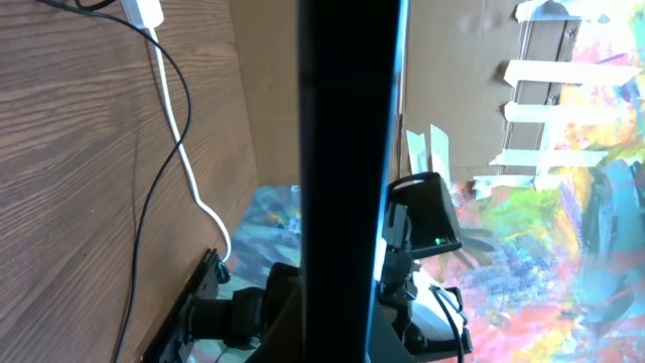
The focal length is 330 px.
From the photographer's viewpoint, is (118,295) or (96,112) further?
(118,295)

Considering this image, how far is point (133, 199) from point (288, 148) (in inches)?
23.19

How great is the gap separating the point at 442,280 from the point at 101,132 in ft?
3.77

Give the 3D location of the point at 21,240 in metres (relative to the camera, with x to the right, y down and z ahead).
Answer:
(-0.274, 0.053, 0.295)

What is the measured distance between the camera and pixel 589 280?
1173 millimetres

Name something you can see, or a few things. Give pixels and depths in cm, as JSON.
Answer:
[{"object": "phone", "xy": [348, 150], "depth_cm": 4.4}]

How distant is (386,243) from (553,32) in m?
0.94

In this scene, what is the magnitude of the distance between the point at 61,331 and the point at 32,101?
231mm

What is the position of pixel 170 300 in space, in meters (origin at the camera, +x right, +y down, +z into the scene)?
(-0.246, 0.192, 0.526)

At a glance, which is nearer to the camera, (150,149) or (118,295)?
(118,295)

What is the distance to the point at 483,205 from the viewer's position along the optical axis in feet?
3.45

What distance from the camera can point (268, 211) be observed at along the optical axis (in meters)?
1.10

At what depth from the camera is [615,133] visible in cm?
93.1

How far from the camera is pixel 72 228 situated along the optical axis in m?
0.35

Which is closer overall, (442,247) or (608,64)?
(442,247)

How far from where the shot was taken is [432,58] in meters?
0.86

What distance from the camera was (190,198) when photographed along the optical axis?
1.980 feet

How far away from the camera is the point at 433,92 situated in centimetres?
89.5
